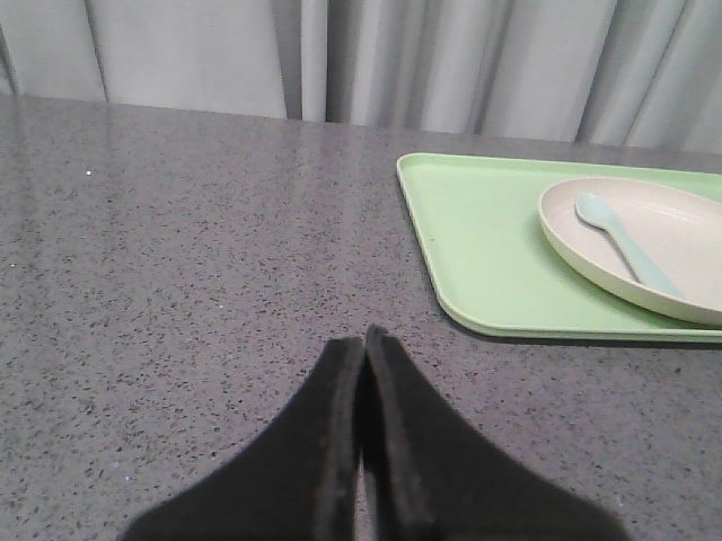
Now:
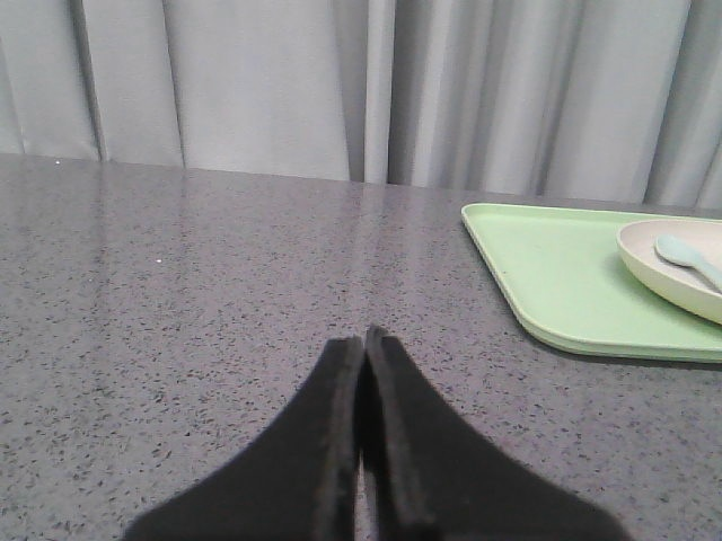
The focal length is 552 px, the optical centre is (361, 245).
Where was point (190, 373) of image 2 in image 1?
[120, 378]
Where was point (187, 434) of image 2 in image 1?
[119, 451]
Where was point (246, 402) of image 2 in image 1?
[176, 411]
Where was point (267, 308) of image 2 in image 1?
[197, 294]
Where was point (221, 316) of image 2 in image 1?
[150, 306]
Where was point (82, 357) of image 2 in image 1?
[9, 364]
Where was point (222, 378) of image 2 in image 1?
[153, 381]
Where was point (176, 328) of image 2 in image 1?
[104, 324]
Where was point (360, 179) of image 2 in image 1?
[297, 116]
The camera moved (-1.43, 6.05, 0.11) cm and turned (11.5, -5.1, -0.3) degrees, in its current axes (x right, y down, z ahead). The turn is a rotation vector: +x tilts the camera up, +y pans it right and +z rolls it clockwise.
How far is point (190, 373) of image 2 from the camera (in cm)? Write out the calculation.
In image 1: (120, 378)
Lens distortion: small
Corrected for the turn = (120, 378) rotated by (-11.5, 5.1, 0.3) degrees = (161, 495)
Parallax in y = 495 − 373 = 122 px
Pixels from centre = 495 − 245 = 250 px
Depth = (focal length × move down − pixels from centre × move ahead) / parallax = (552 × 6.05 − 250 × 0.11) / 122 = (3339.6 − 27.5) / 122 = 3312.1 / 122 = 27.1 cm
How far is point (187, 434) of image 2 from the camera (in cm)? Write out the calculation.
In image 1: (119, 451)
Lens distortion: small
Corrected for the turn = (119, 451) rotated by (-11.5, 5.1, 0.3) degrees = (153, 578)
Parallax in y = 578 − 434 = 144 px
Pixels from centre = 578 − 245 = 333 px
Depth = (focal length × move down − pixels from centre × move ahead) / parallax = (552 × 6.05 − 333 × 0.11) / 144 = (3339.6 − 36.63) / 144 = 3302.97 / 144 = 22.9 cm
